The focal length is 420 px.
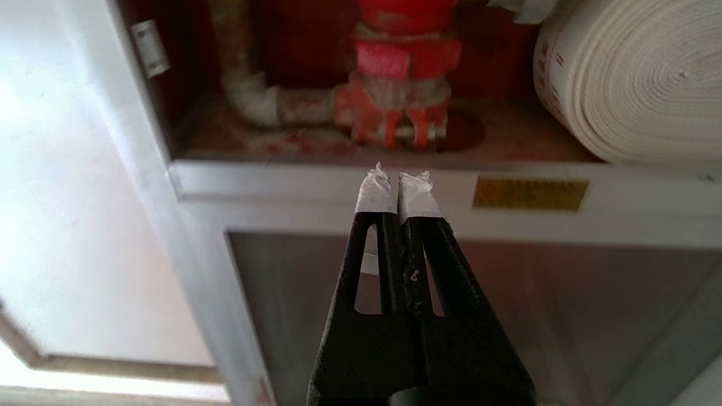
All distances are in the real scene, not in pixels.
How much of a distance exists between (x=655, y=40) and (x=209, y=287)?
47.9 cm

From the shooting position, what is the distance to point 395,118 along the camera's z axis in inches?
14.57

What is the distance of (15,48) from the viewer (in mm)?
545

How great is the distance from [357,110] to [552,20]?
186mm

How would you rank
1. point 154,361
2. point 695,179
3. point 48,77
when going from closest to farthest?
1. point 695,179
2. point 48,77
3. point 154,361

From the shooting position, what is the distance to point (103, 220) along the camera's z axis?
0.738 metres

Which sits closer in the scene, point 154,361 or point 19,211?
point 19,211

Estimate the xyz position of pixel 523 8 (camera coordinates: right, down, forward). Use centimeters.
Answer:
(12.5, -15.0, 32.2)

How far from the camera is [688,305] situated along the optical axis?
0.435 m

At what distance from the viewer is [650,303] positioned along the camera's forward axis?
1.440 ft

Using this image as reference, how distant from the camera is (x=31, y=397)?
1147 millimetres

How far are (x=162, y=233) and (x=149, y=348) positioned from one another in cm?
73.4

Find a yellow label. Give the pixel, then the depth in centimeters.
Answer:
(529, 193), 36.0 centimeters

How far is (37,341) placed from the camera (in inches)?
40.85

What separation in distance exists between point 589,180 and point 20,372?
1.379 m

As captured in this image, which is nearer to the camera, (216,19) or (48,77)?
(216,19)

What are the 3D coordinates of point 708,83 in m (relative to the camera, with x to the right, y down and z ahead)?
(0.275, -0.094, 0.330)

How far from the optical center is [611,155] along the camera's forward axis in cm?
36.4
